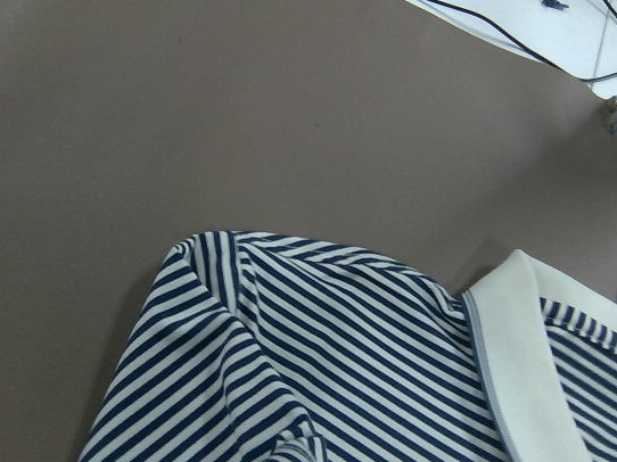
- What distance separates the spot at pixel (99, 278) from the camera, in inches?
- Around 8.7 in.
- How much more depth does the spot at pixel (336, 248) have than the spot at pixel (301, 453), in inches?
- Around 3.1 in, I think.
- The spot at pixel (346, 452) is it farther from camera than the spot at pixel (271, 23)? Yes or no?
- no
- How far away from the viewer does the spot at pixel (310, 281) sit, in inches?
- Looks like 9.4 in.
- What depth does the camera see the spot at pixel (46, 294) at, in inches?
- The spot at pixel (46, 294) sits about 8.4 in away.
